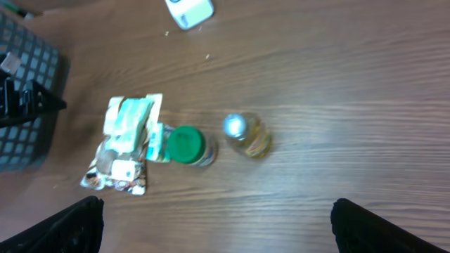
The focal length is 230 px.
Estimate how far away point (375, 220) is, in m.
0.072
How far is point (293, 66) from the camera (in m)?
0.448
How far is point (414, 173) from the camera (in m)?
0.343
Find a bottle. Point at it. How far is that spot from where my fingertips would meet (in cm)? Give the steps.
Where the fingertips would meet: at (222, 209), depth ≈ 9.5 cm
Bottle: at (247, 133), depth ≈ 30.0 cm
Ahead = object depth − fingertip depth = 30.0 − 9.5 = 20.5 cm
Right of the fingertips ≈ 3.3 cm
Down from the fingertips ≈ -2.5 cm
Total distance = √(ahead² + right² + down²) = √(20.5² + 3.3² + (-2.5)²) = 20.9 cm
